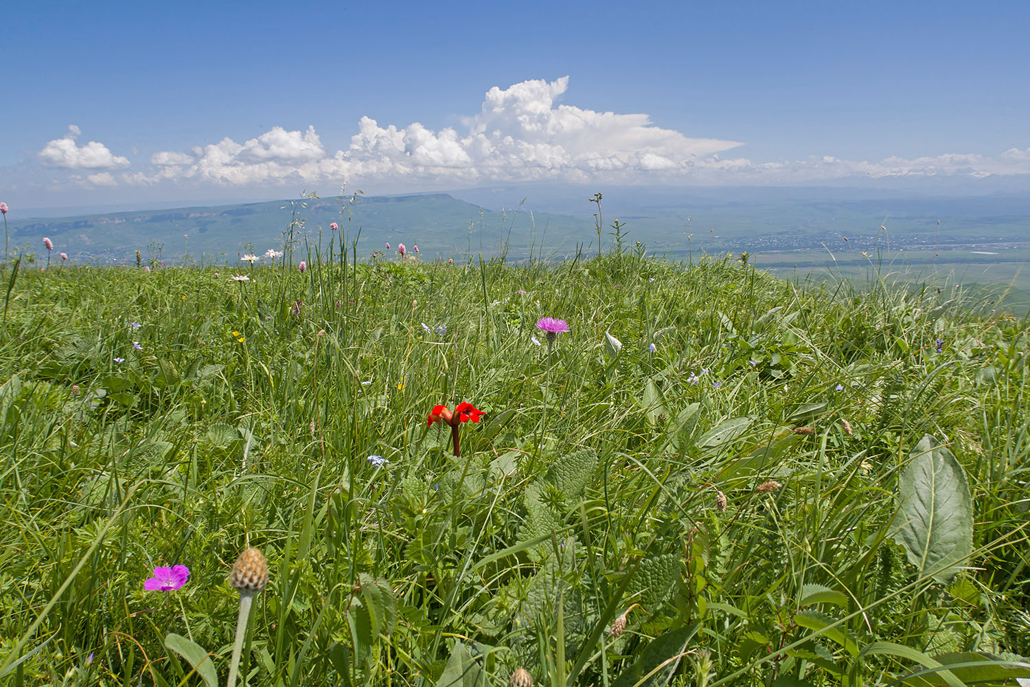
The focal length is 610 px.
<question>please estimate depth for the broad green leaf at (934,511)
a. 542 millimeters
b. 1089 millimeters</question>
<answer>a. 542 millimeters</answer>
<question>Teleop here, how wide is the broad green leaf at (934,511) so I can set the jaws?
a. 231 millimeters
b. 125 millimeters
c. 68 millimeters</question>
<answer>c. 68 millimeters</answer>
